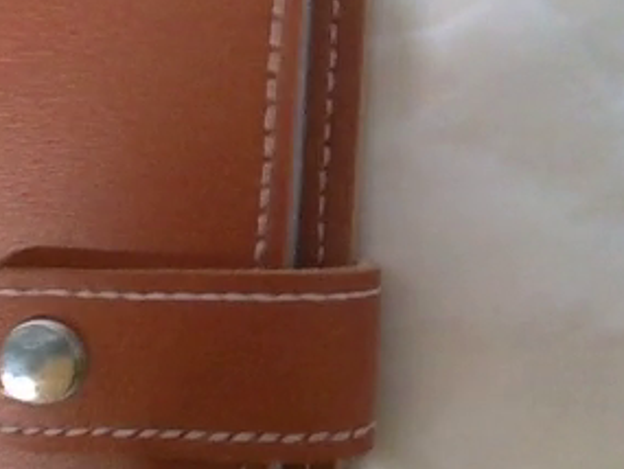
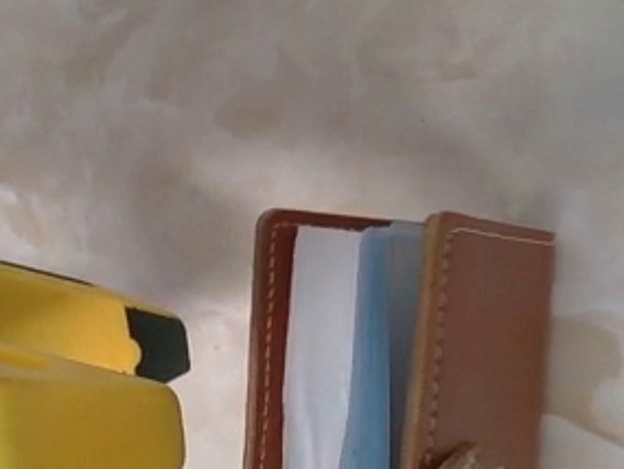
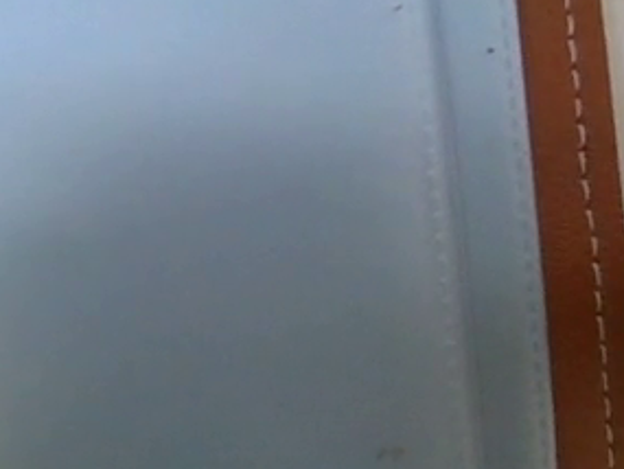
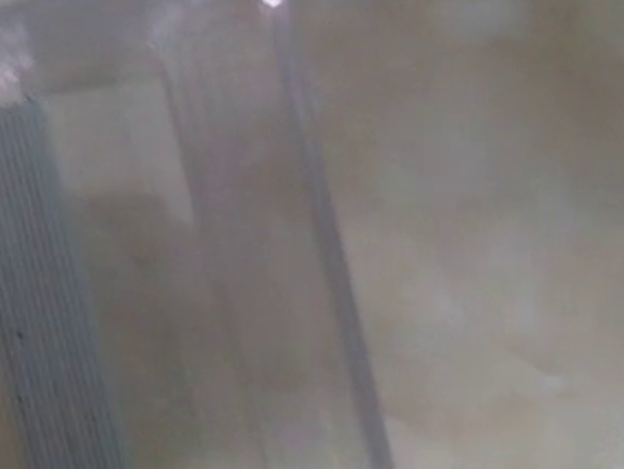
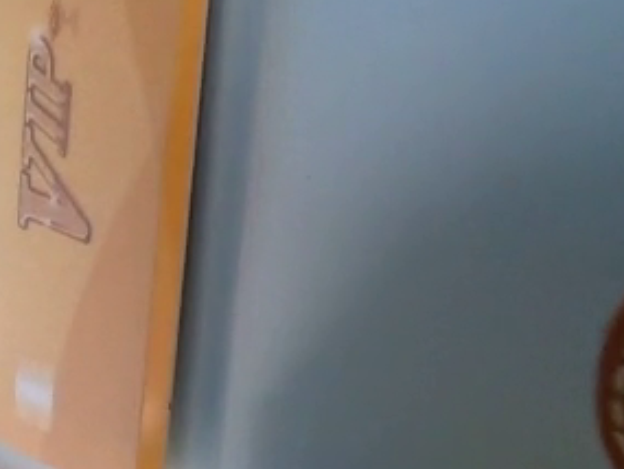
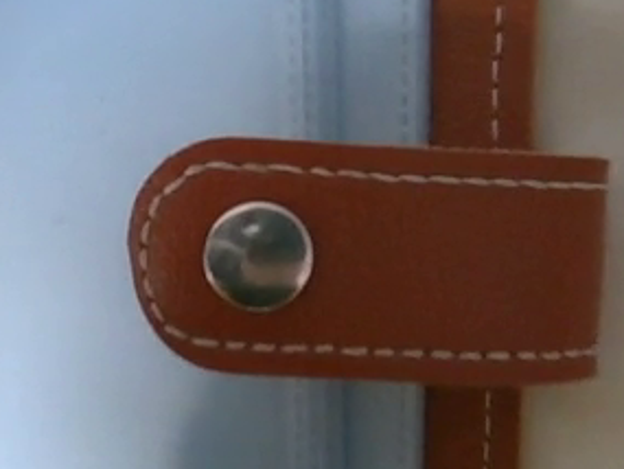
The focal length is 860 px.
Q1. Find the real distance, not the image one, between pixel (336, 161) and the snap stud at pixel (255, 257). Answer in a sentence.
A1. The straight-line distance between pixel (336, 161) and the snap stud at pixel (255, 257) is 1.2cm.

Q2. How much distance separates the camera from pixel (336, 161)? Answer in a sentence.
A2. In this image, the depth of pixel (336, 161) is roughly 7.9cm.

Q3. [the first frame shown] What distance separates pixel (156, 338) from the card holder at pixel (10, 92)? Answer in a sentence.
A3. Going straight from pixel (156, 338) to the card holder at pixel (10, 92) covers 3.3cm.

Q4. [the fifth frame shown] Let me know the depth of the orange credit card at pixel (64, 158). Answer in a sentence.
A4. The image puts the orange credit card at pixel (64, 158) at a depth of 11.9cm.

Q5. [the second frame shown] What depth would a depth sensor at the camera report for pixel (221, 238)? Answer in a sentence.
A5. Pixel (221, 238) has a depth from the camera of 27.2cm.

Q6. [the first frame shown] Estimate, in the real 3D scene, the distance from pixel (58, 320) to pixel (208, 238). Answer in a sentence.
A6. A string stretched from pixel (58, 320) to pixel (208, 238) would measure 1.9cm.

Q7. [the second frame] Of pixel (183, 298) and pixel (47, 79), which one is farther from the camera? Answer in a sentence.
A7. From the camera's viewpoint, the farther of pixel (47, 79) and pixel (183, 298) is pixel (47, 79).

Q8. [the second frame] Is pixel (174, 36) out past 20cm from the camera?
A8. yep

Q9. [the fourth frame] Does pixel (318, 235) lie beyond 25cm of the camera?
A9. nope

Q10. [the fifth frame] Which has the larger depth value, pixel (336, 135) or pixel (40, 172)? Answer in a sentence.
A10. Between pixel (336, 135) and pixel (40, 172), the object deeper in the scene is pixel (40, 172).

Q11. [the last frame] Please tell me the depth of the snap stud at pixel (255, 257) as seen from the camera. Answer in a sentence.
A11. Looking through the camera, the snap stud at pixel (255, 257) is about 8.0cm away.

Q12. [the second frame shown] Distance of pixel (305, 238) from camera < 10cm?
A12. nope

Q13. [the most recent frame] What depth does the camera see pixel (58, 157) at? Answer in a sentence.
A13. Along the camera's viewing axis, pixel (58, 157) is 10.5cm out.

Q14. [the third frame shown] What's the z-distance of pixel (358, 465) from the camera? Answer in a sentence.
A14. The distance between the lens and pixel (358, 465) is 8.8cm.

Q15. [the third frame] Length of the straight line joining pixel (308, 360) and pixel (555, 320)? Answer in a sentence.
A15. Going straight from pixel (308, 360) to pixel (555, 320) covers 2.8cm.

